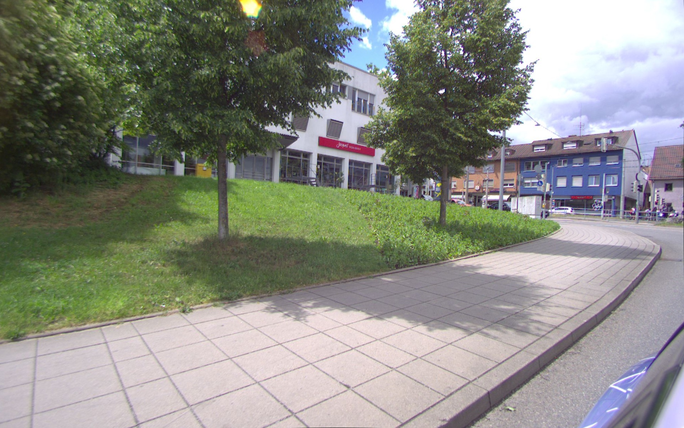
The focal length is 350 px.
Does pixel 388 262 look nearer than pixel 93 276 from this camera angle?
No

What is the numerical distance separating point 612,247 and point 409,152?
272 inches

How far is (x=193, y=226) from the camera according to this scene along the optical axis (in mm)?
9120

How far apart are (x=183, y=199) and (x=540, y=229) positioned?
13.8 m

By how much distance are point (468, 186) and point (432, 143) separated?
194ft

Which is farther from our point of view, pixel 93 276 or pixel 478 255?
pixel 478 255

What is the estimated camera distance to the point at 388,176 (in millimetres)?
33280

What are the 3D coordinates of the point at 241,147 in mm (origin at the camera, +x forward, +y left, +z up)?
(8148, 2206, 1390)

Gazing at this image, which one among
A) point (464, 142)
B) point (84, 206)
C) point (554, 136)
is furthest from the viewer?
point (554, 136)

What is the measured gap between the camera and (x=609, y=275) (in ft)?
22.6

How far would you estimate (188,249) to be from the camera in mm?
6505

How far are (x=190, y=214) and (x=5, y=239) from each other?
14.7 feet

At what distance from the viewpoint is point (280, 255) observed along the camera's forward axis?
690 cm

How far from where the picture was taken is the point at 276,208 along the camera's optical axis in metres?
12.4

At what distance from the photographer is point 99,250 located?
6.11m

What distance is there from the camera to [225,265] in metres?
5.96

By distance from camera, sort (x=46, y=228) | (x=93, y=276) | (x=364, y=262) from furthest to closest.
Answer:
(x=46, y=228) > (x=364, y=262) > (x=93, y=276)

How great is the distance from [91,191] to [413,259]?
9852 mm

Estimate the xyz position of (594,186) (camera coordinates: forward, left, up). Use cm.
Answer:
(5390, -3914, 341)

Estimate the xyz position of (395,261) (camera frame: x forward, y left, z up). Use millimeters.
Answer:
(7184, -1188, -1019)

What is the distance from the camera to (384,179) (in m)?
33.5

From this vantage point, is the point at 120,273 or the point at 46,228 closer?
the point at 120,273

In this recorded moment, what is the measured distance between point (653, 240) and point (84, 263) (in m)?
18.5
